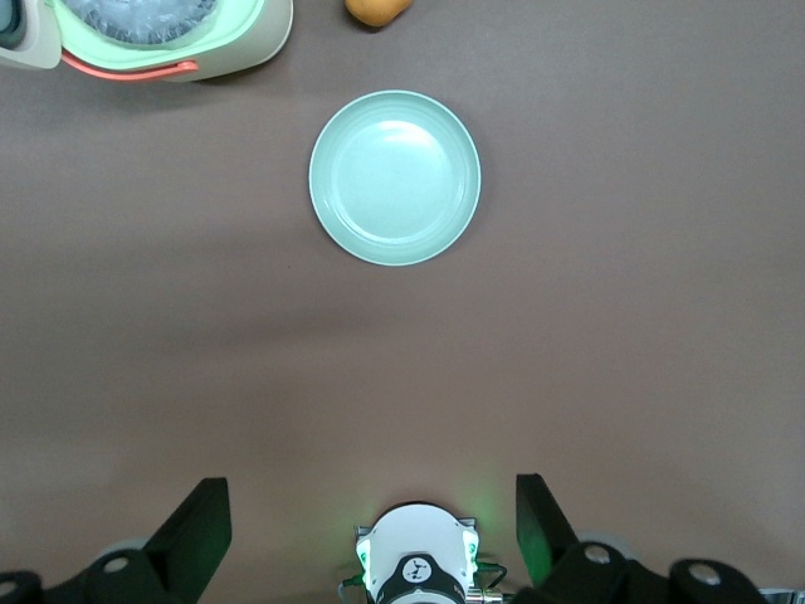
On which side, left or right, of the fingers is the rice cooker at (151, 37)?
Going by the photo, left.
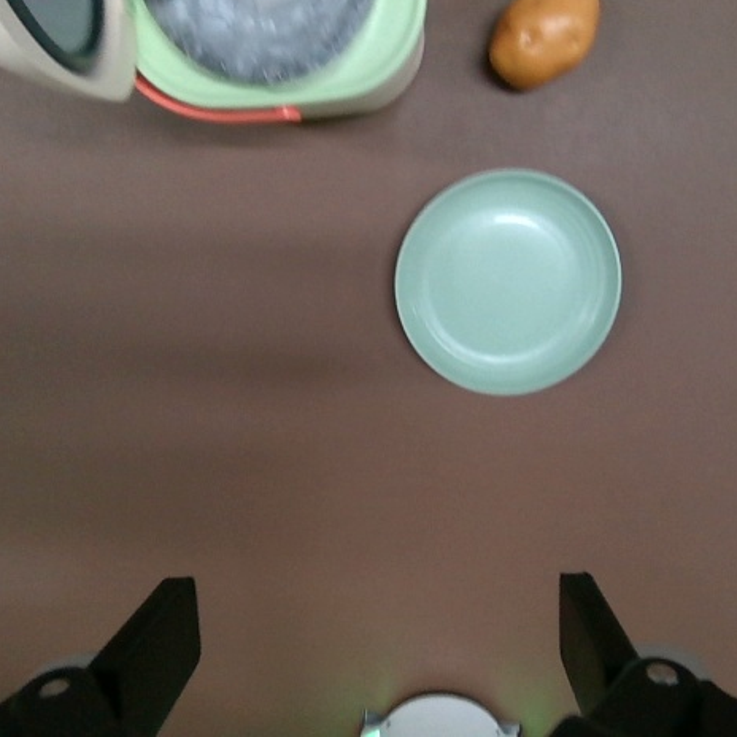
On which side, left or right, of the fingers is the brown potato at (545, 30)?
Going by the photo, right.
